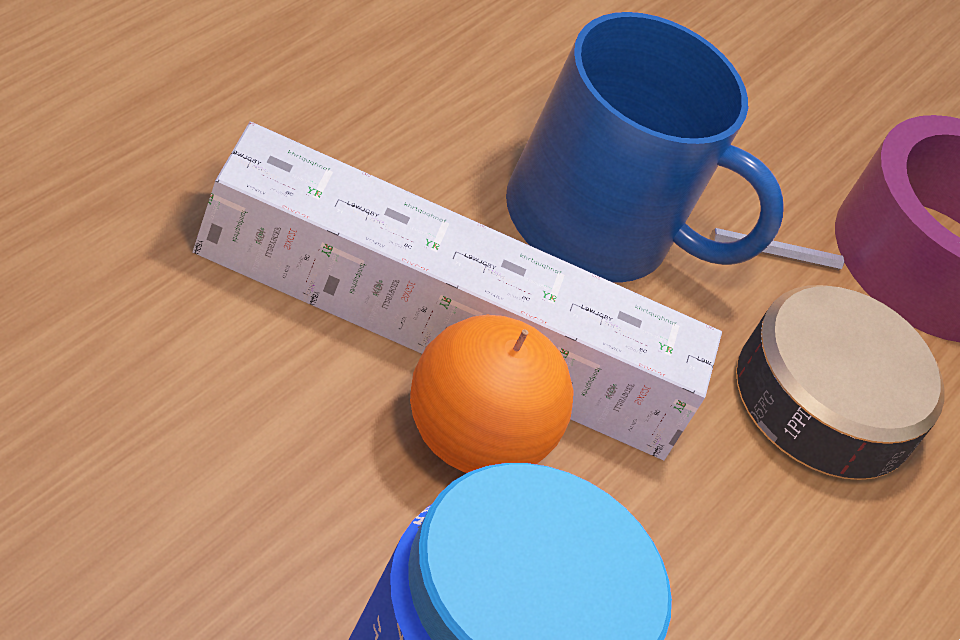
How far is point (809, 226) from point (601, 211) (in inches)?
5.75

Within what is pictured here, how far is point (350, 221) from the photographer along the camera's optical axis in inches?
30.40

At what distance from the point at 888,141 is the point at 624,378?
0.218 meters

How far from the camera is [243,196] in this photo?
766mm

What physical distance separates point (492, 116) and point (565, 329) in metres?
0.172

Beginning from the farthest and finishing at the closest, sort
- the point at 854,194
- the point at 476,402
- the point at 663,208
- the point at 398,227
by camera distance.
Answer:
the point at 854,194, the point at 663,208, the point at 398,227, the point at 476,402

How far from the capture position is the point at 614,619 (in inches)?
23.05

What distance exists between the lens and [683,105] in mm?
870

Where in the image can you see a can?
(840, 382)

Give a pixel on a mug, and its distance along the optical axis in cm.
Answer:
(626, 170), 81.2 cm

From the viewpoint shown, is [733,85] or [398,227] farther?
[733,85]

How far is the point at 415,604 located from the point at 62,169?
305mm

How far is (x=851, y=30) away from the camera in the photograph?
1049 millimetres

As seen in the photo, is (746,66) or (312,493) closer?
(312,493)

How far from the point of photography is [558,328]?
77.1 centimetres

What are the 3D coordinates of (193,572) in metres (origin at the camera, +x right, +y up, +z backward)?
(-0.102, -0.090, -0.697)

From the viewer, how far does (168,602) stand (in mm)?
686

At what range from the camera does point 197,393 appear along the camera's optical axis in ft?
2.458

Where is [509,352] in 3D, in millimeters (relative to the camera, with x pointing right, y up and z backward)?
(11, -12, -734)
